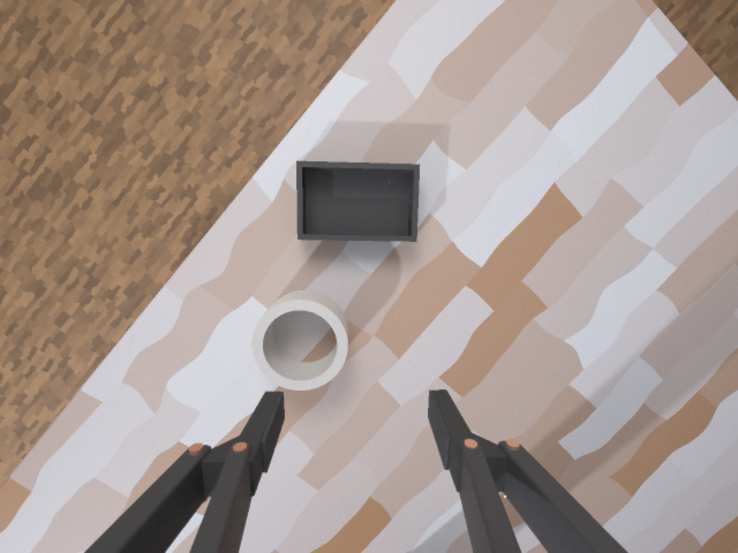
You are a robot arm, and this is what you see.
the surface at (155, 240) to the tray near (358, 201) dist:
90.3 cm.
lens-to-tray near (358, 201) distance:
39.2 cm.
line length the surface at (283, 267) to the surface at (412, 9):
30.0 cm.
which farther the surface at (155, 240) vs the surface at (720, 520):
The surface at (155, 240).
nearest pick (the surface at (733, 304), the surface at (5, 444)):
The surface at (733, 304).
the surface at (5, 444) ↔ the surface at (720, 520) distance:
175.5 cm.
